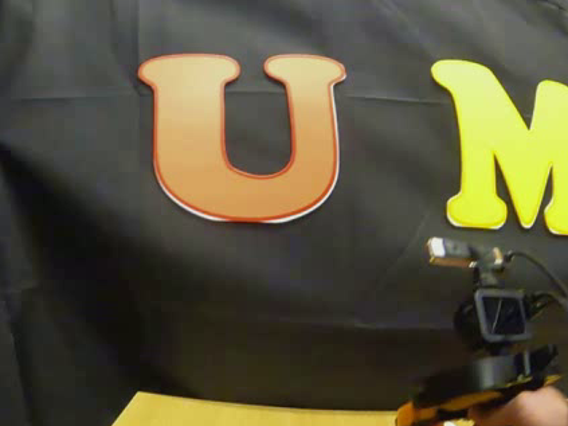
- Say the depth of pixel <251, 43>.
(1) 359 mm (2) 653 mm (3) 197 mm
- (2) 653 mm
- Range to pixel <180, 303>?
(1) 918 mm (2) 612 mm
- (2) 612 mm
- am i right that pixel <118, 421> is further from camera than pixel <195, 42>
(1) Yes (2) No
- (2) No
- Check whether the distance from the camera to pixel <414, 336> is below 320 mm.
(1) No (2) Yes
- (1) No
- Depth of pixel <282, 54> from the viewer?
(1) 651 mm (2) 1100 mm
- (1) 651 mm
